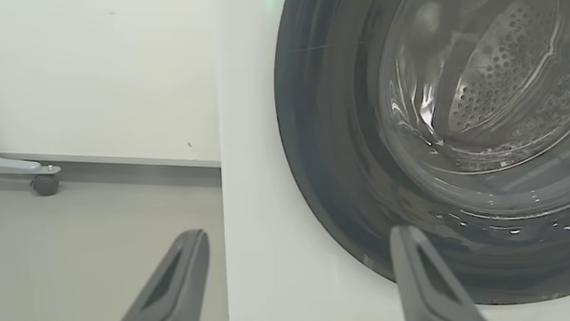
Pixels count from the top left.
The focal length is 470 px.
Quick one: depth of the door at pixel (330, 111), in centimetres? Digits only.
44.0
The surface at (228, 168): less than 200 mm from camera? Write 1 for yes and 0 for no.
0
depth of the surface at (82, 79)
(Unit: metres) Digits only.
1.076
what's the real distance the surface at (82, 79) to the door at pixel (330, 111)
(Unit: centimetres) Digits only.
82.1
